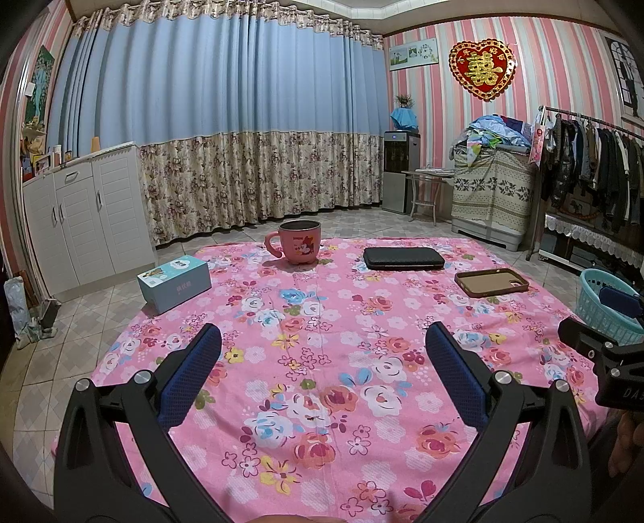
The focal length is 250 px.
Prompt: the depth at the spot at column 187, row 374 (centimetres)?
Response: Depth: 6.9 cm.

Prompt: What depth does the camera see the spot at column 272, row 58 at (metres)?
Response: I'd estimate 1.943 m.

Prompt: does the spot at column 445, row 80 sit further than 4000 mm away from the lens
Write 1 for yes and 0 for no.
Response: 0

